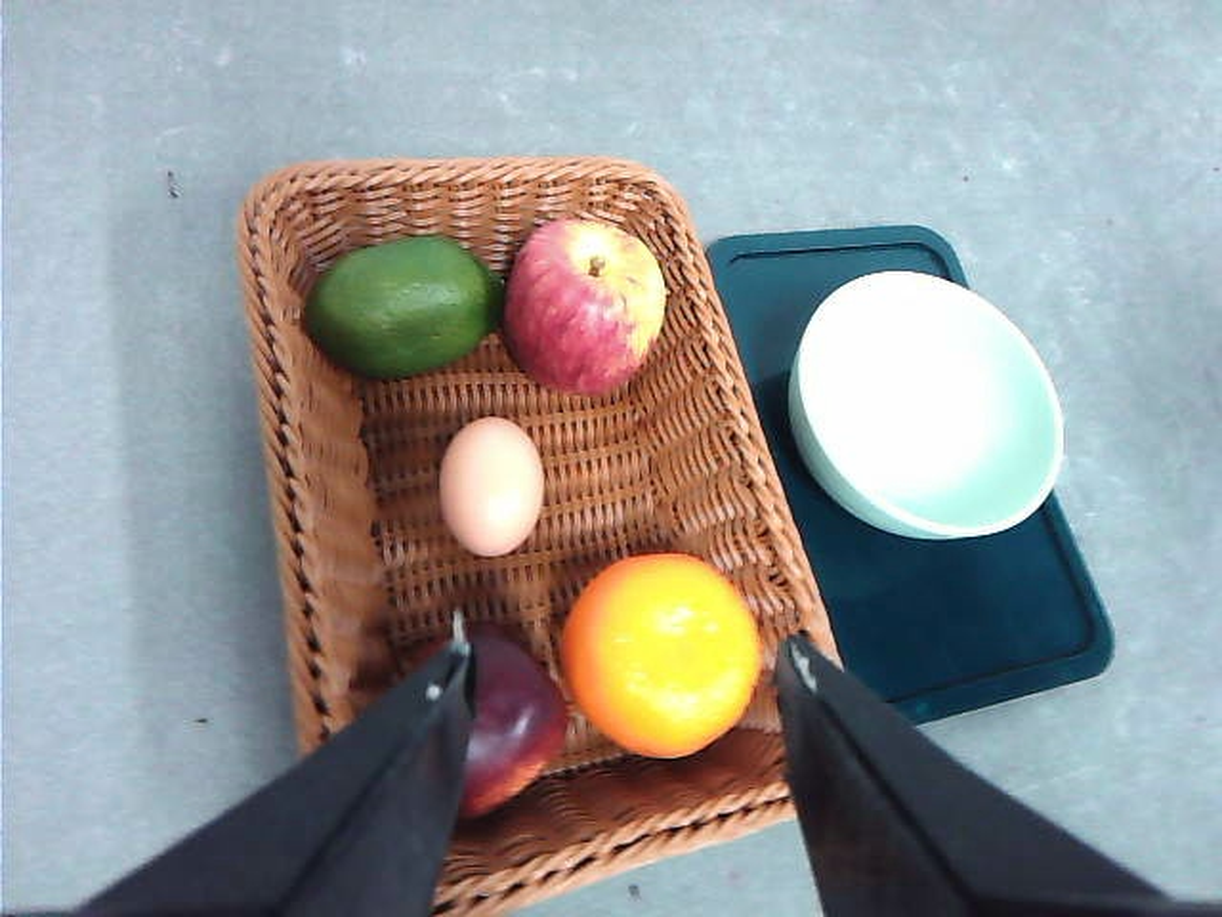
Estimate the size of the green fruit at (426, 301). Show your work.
Physical size: about 8.3 cm
Opposite edges: (308, 331), (501, 283)
Size in pixels = sqrt((501 - 308)^2 + (331 - 283)^2) = 199 px
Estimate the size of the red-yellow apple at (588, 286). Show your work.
Physical size: about 7.5 cm
Opposite edges: (565, 391), (603, 223)
Size in pixels = sqrt((603 - 565)^2 + (391 - 223)^2) = 172 px
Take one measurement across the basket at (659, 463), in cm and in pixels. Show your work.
Physical size: about 19.8 cm
Opposite edges: (268, 463), (743, 379)
Size in pixels = sqrt((743 - 268)^2 + (463 - 379)^2) = 482 px
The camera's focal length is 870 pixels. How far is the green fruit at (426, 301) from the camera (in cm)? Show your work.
Distance from the camera = focal length * physical size / size in pixels = 870 * 8.3 / 199 = 36.3 cm
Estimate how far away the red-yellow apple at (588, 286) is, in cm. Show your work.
Distance from the camera = focal length * physical size / size in pixels = 870 * 7.5 / 172 = 37.9 cm
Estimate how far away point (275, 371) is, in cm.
33.3
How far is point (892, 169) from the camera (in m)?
0.55
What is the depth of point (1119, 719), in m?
0.44
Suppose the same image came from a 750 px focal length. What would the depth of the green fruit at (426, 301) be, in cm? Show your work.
Distance from the camera = focal length * physical size / size in pixels = 750 * 8.3 / 199 = 31.3 cm
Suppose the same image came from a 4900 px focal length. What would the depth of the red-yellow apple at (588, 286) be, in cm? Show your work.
Distance from the camera = focal length * physical size / size in pixels = 4900 * 7.5 / 172 = 213.7 cm
